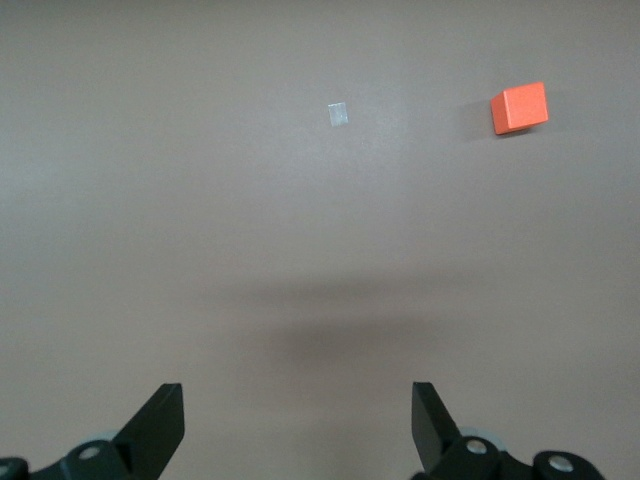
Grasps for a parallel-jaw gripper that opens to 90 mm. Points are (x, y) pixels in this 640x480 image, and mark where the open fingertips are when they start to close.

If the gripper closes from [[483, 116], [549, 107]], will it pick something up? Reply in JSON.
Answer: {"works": true}

